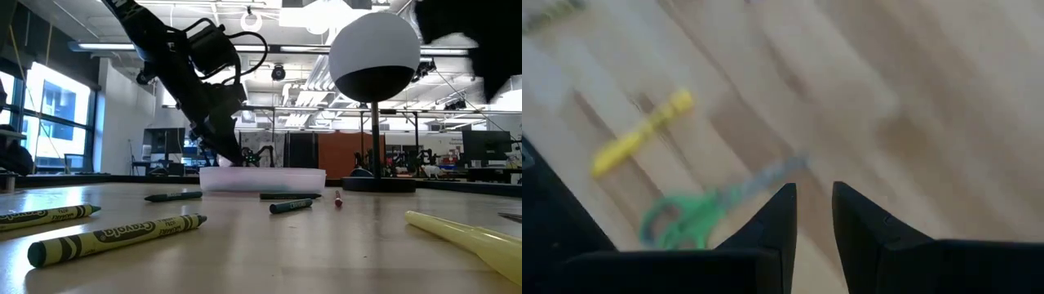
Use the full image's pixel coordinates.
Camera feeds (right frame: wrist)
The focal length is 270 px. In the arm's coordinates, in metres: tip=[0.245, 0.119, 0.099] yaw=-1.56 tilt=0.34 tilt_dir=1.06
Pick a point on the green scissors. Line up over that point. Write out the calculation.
Green scissors: pixel (698, 210)
Where the gripper would land: (841, 146)
Offset right in the image ≈ -0.132 m
Offset up in the image ≈ -0.069 m
Image right, in the arm's axes = (cos(yaw), sin(yaw)) = (cos(-1.56), sin(-1.56)) = (0.011, -1.000)
Image up, in the arm's axes = (-sin(yaw), cos(yaw)) = (1.000, 0.011)
Move = offset right * image right + offset up * image up = -0.132 * (0.011, -1.000) + (-0.069) * (1.000, 0.011) = (-0.070, 0.131) m
New position = tip + move = (0.245, 0.119) + (-0.070, 0.131) = (0.175, 0.250) m
Distance to move = sqrt((-0.070)^2 + 0.131^2) = 0.149 m
Lined up before the move (within 0.02 m)? 0.149 >= 0.02, so no
